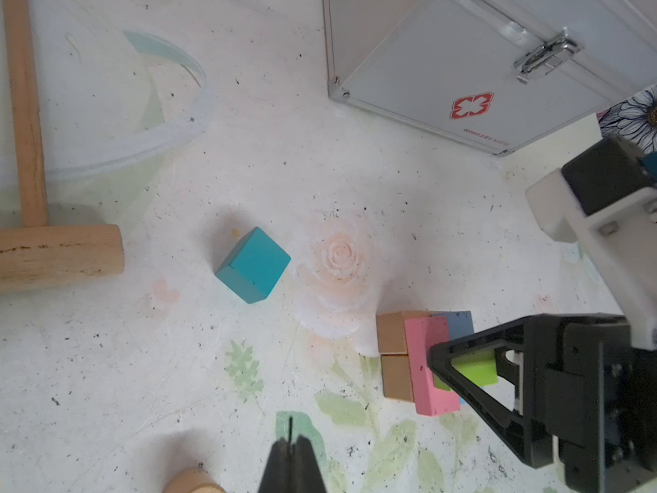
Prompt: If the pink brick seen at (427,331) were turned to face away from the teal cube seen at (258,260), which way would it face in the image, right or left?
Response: right

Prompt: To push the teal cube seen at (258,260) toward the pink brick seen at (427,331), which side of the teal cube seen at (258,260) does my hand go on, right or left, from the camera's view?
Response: left

